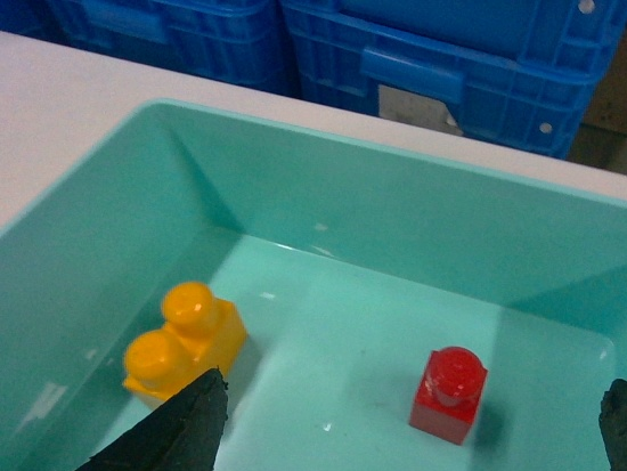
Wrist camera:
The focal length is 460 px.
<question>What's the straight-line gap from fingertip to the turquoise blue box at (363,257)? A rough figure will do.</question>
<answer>22 cm from the fingertips.</answer>
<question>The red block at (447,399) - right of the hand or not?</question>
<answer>Yes</answer>
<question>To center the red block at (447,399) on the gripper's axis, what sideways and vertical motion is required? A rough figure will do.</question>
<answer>In the gripper frame, pointing the fingers straight at the red block at (447,399) calls for a shift of 3 cm to the right and 8 cm down.</answer>
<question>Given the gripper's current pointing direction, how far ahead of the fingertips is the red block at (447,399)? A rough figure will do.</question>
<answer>Approximately 8 cm.</answer>
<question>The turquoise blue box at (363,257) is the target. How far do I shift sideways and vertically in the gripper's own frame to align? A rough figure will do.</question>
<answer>Move the gripper 2 cm to the left and 7 cm down.</answer>
